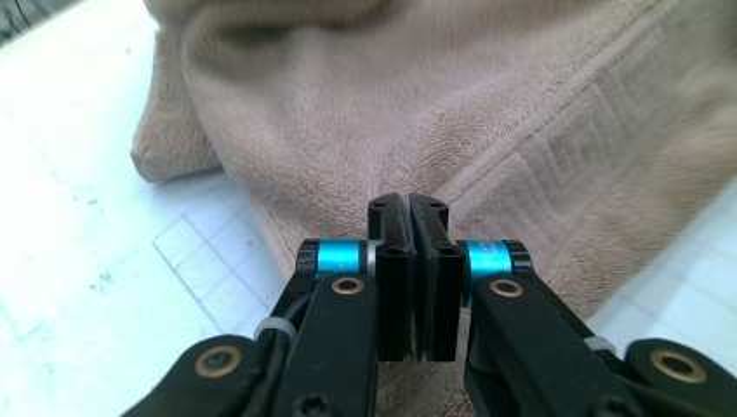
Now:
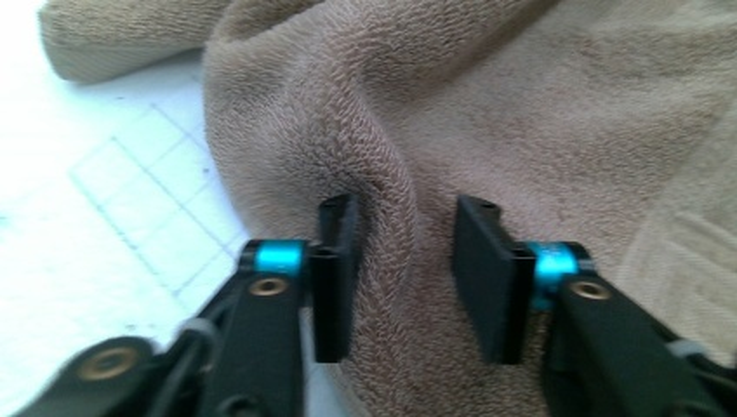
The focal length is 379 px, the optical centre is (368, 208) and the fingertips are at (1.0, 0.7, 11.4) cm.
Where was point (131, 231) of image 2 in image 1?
[196, 288]
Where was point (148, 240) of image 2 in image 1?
[208, 295]
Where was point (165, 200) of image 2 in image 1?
[220, 265]
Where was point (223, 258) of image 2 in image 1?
[262, 310]
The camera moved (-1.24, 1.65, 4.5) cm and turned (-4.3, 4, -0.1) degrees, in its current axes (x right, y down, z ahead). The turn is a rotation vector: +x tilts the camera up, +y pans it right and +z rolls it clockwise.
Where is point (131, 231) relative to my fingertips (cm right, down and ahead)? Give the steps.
In image 1: (196, 288)
Lens distortion: small
With the camera's turn undone = (196, 288) rotated by (4.3, -4, 0.1) degrees = (165, 261)
Parallax in x = 165 - 131 = 34 px
Pixels from centre = 165 - 368 = -203 px
Depth = (focal length × move right - pixels from centre × move ahead) / parallax = (379 × (-1.24) - (-203) × 4.5) / 34 = (-469.96 - (-913.5)) / 34 = 443.54 / 34 = 13.0 cm
Right of the camera = (x - centre x) × depth / focal length = (131 - 368) × 13.0 / 379 = -8.1 cm
Down from the camera = (y - centre y) × depth / focal length = (231 - 208) × 13.0 / 379 = 0.8 cm
From the fingertips = (right, down, depth) - fingertips = (-8.1, 0.8, 13.0) - (1.0, 0.7, 11.4) = (-9.1, 0.1, 1.6) cm
Between the fingers? no
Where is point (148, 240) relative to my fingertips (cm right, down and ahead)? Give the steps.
In image 1: (208, 295)
Lens distortion: small
With the camera's turn undone = (208, 295) rotated by (4.3, -4, 0.1) degrees = (178, 268)
Parallax in x = 178 - 148 = 30 px
Pixels from centre = 178 - 368 = -190 px
Depth = (focal length × move right - pixels from centre × move ahead) / parallax = (379 × (-1.24) - (-190) × 4.5) / 30 = (-469.96 - (-855)) / 30 = 385.04 / 30 = 12.8 cm
Right of the camera = (x - centre x) × depth / focal length = (148 - 368) × 12.8 / 379 = -7.4 cm
Down from the camera = (y - centre y) × depth / focal length = (240 - 208) × 12.8 / 379 = 1.1 cm
From the fingertips = (right, down, depth) - fingertips = (-7.4, 1.1, 12.8) - (1.0, 0.7, 11.4) = (-8.4, 0.4, 1.4) cm
Between the fingers? no
